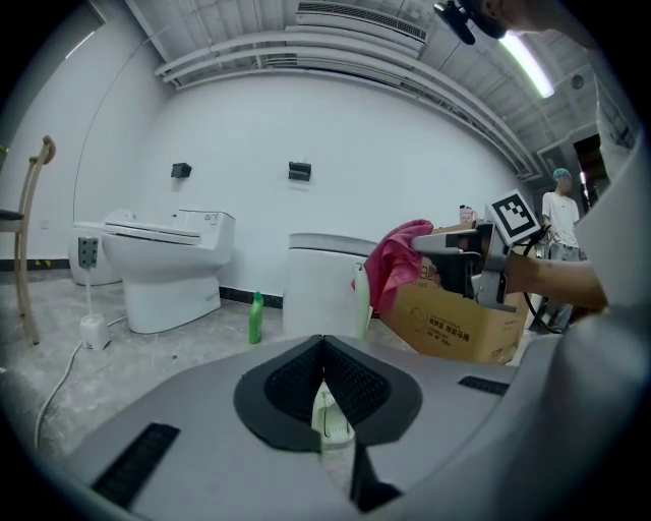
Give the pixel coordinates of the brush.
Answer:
(363,300)

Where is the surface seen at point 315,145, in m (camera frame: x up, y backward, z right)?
(0.991, -1.109, -0.056)

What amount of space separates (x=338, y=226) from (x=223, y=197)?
0.954 m

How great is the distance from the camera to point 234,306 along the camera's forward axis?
97.0 centimetres

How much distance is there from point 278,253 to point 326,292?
81.1 centimetres

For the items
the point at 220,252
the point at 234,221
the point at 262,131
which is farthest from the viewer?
the point at 262,131

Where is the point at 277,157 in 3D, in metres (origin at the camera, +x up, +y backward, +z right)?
(0.862, -1.086, -0.370)

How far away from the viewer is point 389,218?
1.175 metres

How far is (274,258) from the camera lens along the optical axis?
3.642ft

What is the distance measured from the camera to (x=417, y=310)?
0.767 metres

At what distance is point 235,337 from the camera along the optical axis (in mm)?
616

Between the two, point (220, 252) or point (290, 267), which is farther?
point (220, 252)

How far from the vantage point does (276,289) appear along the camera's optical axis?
111.7 centimetres

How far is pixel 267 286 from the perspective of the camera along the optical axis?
43.73 inches

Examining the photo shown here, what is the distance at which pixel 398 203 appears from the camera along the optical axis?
1.179m

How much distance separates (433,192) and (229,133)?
1994 millimetres

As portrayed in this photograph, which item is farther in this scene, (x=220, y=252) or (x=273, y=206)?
(x=273, y=206)

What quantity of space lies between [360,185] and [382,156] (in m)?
0.399

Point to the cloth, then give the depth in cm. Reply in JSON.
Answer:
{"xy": [398, 258], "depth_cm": 25.0}
